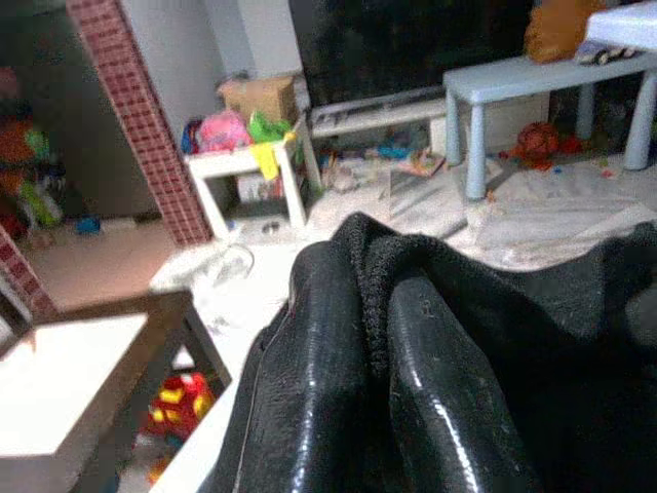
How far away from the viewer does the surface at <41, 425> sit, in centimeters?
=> 60.0 centimeters
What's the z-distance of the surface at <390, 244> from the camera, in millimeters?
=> 83 millimeters
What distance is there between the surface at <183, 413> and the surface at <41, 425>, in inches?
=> 13.5 inches
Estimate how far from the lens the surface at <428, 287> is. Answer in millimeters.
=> 76 millimeters
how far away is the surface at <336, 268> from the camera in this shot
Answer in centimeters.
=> 7.8 centimeters
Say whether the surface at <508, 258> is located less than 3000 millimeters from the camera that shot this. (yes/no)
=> yes
